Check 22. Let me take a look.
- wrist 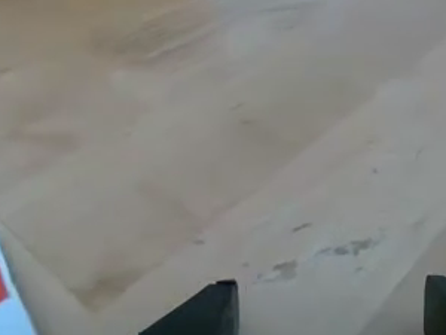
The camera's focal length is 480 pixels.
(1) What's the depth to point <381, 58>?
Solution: Roughly 177 mm.
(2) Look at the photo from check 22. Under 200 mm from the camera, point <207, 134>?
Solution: Yep.
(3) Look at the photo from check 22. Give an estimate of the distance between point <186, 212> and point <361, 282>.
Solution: Roughly 51 mm.
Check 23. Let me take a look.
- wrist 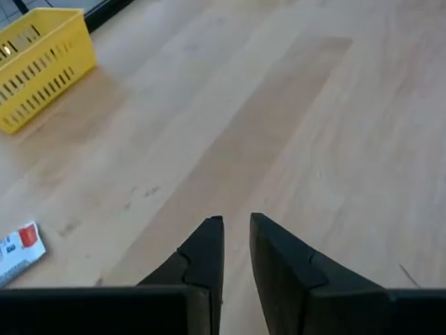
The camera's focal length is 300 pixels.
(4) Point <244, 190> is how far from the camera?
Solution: Roughly 189 mm.
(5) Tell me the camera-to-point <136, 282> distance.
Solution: Roughly 169 mm.
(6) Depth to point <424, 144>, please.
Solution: Roughly 178 mm.
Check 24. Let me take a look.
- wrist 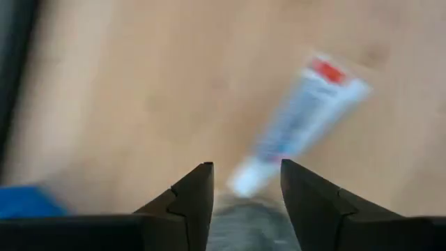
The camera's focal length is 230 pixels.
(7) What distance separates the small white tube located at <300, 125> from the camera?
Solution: Roughly 157 mm.
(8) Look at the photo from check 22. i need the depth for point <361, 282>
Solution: Roughly 120 mm.
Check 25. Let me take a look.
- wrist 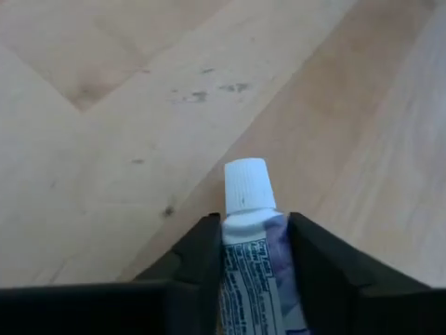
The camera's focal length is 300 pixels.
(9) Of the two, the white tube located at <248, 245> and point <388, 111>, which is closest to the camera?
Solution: The white tube located at <248, 245>.
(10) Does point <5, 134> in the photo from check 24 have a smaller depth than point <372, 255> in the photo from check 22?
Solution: Nope.
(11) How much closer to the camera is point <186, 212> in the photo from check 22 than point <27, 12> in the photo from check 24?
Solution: 56 mm.
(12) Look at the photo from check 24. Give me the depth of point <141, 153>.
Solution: Roughly 193 mm.
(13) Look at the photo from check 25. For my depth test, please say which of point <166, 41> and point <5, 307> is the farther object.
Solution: Point <166, 41>.
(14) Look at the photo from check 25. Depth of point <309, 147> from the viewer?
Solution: Roughly 138 mm.
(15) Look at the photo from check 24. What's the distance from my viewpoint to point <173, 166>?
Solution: Roughly 187 mm.
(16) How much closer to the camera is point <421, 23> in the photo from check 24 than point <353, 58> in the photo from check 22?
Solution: 44 mm.
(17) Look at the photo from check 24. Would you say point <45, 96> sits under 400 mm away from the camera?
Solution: Yep.
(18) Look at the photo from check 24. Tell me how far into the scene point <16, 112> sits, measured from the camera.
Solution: Roughly 213 mm.
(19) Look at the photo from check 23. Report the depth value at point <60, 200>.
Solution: Roughly 223 mm.
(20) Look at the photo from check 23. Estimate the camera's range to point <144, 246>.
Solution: Roughly 182 mm.
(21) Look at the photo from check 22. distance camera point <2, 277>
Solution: Roughly 118 mm.
